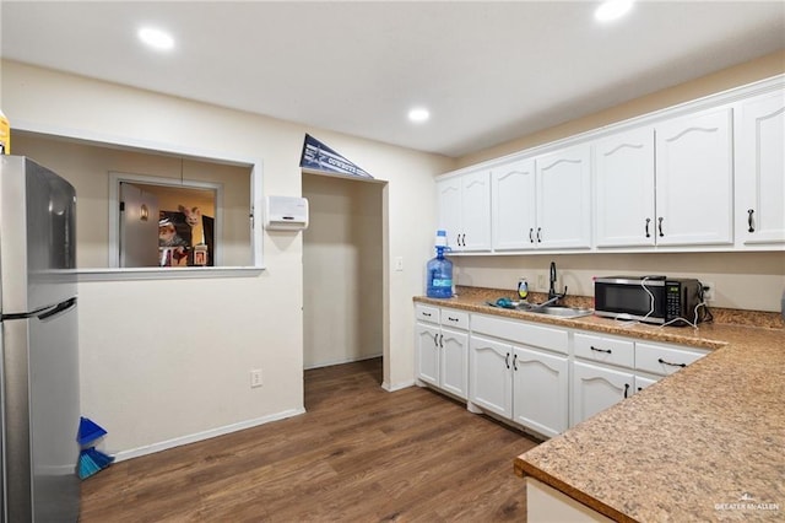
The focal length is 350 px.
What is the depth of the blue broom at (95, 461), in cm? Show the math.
Endpoints: (78, 461), (113, 461)
Actual span ~ 21.2 cm
Span in pixels = 113 - 78 = 35 px
Depth = focal length * actual span / span in pixels = 350 * 21.2 / 35 = 212.0 cm
